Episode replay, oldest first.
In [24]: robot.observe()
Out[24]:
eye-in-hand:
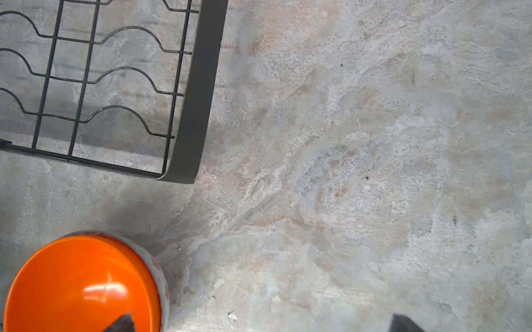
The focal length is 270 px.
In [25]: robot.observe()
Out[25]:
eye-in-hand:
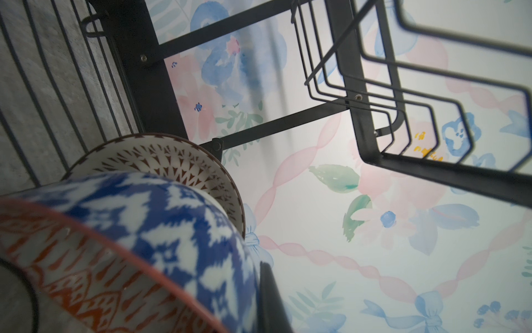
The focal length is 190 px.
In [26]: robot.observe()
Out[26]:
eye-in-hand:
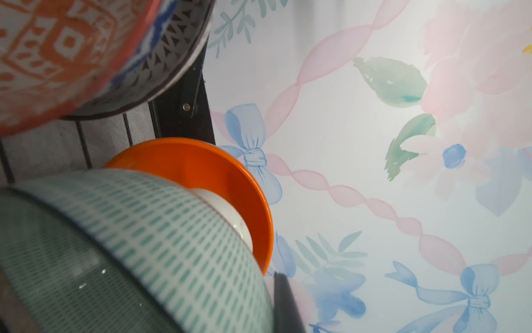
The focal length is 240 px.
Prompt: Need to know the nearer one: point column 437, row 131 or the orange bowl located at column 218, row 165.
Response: The orange bowl located at column 218, row 165 sits closer.

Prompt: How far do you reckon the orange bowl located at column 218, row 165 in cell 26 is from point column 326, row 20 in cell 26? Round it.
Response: Straight line: 21 centimeters.

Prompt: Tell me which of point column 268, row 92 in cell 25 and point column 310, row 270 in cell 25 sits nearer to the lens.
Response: Closer: point column 268, row 92 in cell 25

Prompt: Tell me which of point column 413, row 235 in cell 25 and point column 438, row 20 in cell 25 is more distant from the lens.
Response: Point column 413, row 235 in cell 25 is farther.

